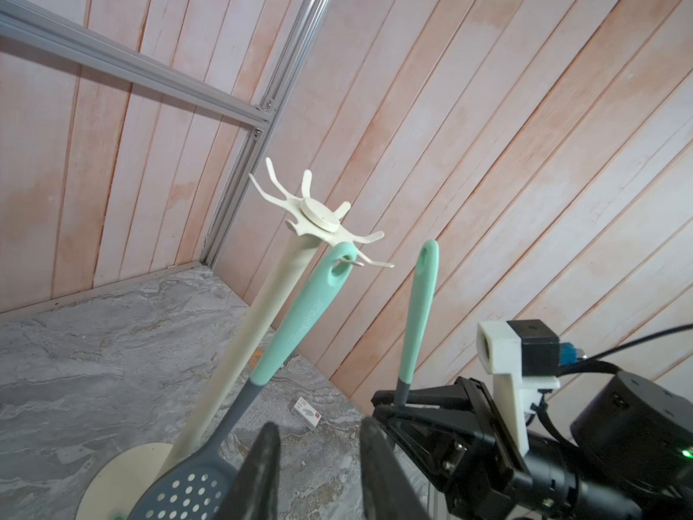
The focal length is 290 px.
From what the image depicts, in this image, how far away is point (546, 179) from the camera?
1.802 feet

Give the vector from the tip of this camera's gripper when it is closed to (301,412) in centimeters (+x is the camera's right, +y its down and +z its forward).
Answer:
(-7.9, 21.8, 44.5)

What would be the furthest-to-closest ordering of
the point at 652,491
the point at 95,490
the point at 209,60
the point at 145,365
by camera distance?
the point at 209,60, the point at 145,365, the point at 95,490, the point at 652,491

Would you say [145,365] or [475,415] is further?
[145,365]

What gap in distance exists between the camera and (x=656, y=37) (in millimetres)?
485

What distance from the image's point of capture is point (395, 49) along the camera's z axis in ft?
1.89

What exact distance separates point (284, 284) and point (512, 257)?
536 millimetres

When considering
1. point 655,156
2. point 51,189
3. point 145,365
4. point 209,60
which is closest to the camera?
point 51,189

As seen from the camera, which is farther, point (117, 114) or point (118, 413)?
point (117, 114)

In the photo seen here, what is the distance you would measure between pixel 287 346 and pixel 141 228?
0.52m

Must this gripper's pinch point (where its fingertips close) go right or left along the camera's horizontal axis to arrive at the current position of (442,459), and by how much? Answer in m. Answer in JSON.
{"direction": "right", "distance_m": 0.085}

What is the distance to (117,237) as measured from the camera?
19.49 inches

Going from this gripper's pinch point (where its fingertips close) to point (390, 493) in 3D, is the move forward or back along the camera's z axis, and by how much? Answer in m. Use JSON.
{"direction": "back", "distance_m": 0.029}

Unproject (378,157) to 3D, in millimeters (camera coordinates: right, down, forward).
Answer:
(63, -198, 618)

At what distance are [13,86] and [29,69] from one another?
24 millimetres

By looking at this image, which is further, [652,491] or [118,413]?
[118,413]

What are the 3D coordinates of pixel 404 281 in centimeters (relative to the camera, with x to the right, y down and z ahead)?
(12.2, 4.6, 65.0)

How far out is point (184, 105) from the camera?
0.48 meters

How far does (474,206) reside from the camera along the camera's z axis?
1.927 ft

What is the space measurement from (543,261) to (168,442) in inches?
26.78

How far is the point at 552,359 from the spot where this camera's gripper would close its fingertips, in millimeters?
191

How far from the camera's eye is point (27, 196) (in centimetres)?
34.8

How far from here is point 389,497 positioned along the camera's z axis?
65mm

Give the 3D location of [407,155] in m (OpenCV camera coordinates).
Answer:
(0.118, -0.196, 0.604)

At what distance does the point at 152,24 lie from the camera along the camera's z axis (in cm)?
37.3

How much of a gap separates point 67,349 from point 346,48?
0.69m

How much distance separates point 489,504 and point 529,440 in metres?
0.06
